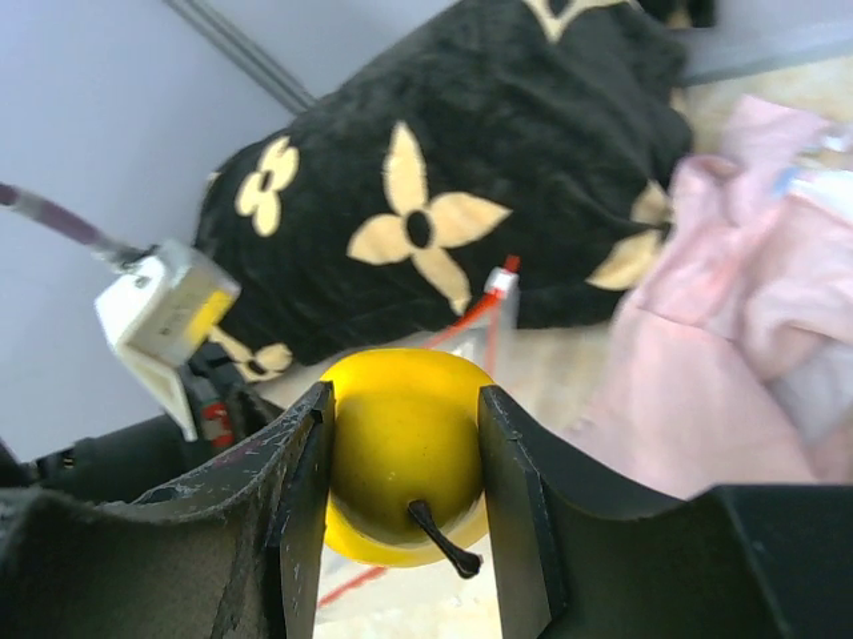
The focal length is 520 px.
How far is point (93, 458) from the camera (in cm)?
21.4
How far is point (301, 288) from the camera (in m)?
0.558
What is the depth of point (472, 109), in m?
0.420
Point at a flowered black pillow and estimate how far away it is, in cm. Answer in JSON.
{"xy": [440, 148], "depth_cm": 43.2}
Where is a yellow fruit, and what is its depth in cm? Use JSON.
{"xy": [401, 459], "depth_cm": 12.7}
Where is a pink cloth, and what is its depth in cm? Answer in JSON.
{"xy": [747, 321], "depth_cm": 32.7}
